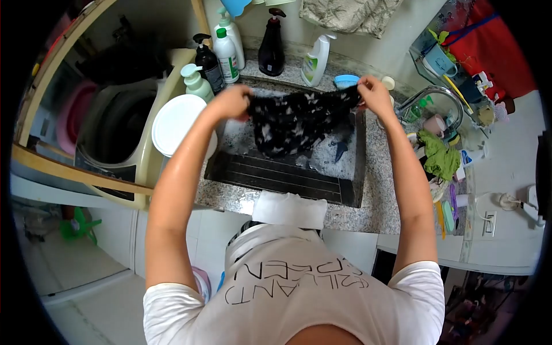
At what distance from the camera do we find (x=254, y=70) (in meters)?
0.578

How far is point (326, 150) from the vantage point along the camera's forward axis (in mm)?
639

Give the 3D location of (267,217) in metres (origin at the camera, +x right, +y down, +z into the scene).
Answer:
(-0.037, 0.117, 0.482)

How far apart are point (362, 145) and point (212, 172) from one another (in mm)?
532

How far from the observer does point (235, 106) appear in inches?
10.86

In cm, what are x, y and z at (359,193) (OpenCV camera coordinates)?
(26.8, 6.2, 55.7)

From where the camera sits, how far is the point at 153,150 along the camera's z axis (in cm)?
37.8

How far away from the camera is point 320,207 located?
0.503 metres

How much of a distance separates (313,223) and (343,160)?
281 millimetres

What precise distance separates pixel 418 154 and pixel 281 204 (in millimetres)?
528

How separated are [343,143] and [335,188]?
18.7cm

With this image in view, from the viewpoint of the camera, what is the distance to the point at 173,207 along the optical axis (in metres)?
0.225

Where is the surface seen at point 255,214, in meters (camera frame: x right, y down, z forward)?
(-0.070, 0.109, 0.481)

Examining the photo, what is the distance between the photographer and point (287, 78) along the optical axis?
1.908ft

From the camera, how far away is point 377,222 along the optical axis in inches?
20.34

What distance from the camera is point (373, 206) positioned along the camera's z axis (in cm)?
52.7

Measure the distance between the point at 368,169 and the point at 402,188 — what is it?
0.919 ft

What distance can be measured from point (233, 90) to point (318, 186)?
0.411 m

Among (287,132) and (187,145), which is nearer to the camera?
(187,145)
